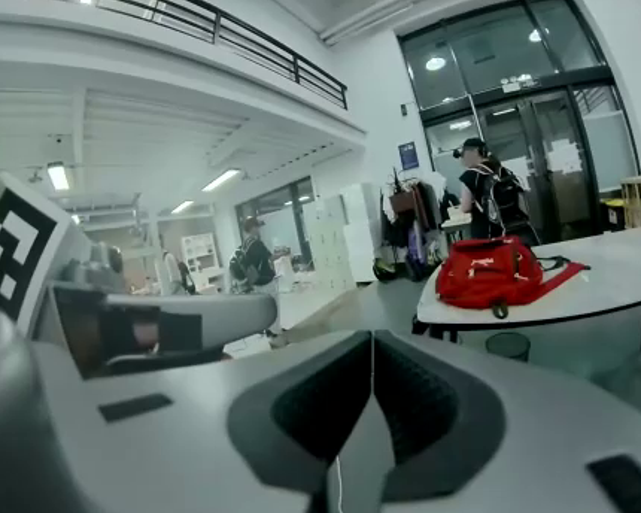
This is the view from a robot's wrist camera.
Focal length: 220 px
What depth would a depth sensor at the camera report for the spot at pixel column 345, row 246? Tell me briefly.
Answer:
About 12.4 feet.
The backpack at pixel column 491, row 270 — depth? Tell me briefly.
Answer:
2.0 feet, roughly.
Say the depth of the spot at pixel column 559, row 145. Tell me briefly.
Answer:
The camera is 6.1 feet from the spot at pixel column 559, row 145.
